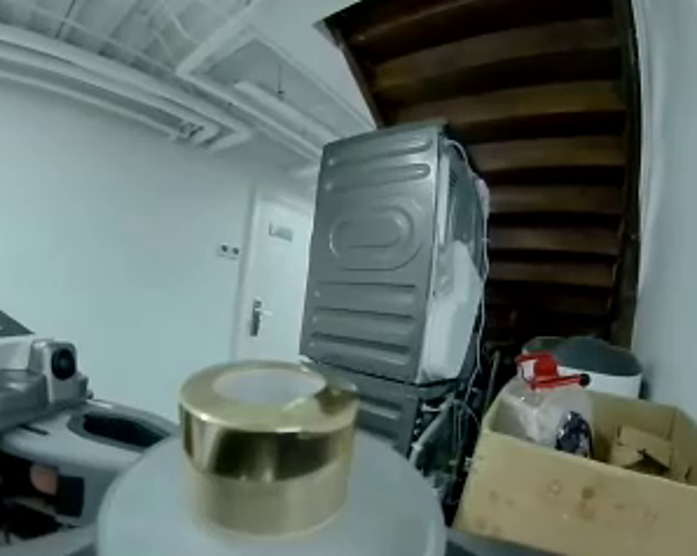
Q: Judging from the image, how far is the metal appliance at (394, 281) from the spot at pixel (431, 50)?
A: About 4.2 feet
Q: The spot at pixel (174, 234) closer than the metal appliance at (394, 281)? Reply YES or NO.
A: NO
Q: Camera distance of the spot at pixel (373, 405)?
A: About 3.6 feet
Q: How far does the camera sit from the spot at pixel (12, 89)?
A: About 4.9 feet
